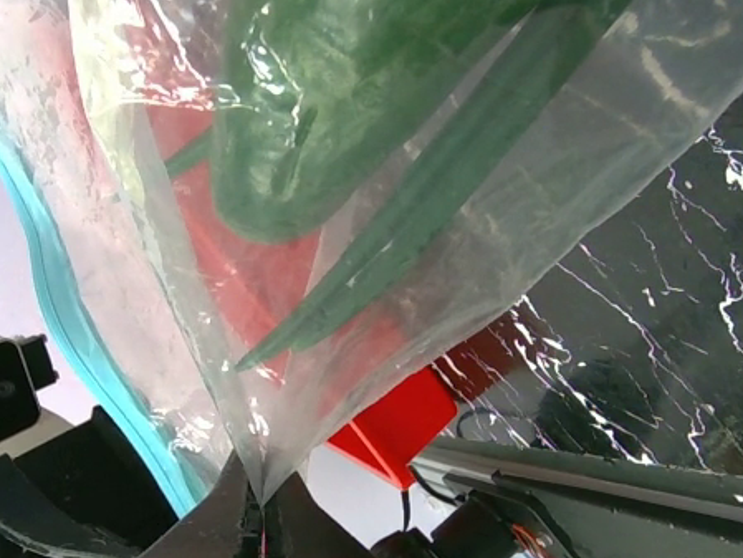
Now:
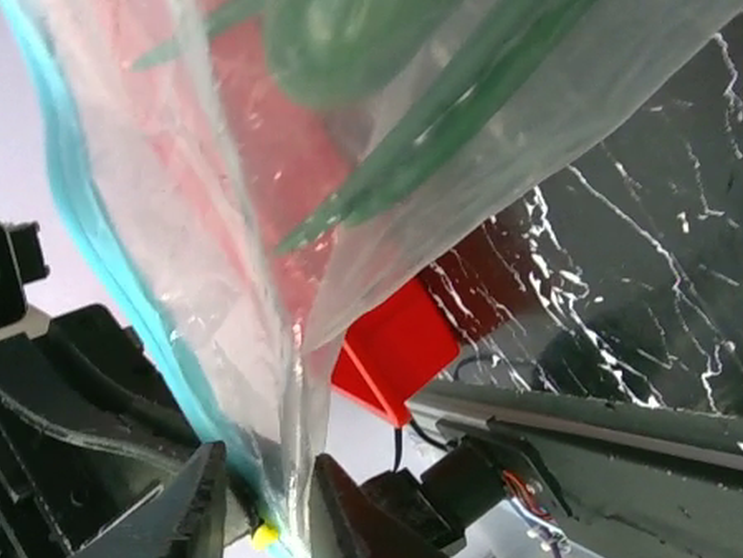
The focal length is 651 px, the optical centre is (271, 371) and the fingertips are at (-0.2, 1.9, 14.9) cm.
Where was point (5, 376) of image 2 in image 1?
out of view
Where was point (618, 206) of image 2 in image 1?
[587, 281]
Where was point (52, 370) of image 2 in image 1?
[35, 488]
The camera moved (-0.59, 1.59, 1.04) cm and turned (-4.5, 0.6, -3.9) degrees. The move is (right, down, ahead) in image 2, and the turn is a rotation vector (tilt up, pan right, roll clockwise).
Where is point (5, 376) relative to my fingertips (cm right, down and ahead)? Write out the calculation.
Match in image 1: out of view, so can't triangulate
Depth ≈ 20.7 cm
Right of the camera = (x − centre x) × depth / focal length = (5 − 271) × 20.7 / 651 = -8.5 cm
Down from the camera = (y − centre y) × depth / focal length = (376 − 371) × 20.7 / 651 = 0.2 cm
Offset = (right, down, depth) − fingertips = (-8.5, 0.2, 20.7) − (-0.2, 1.9, 14.9) = (-8.3, -1.7, 5.8) cm
If I closed now, would that point be between the fingertips? no
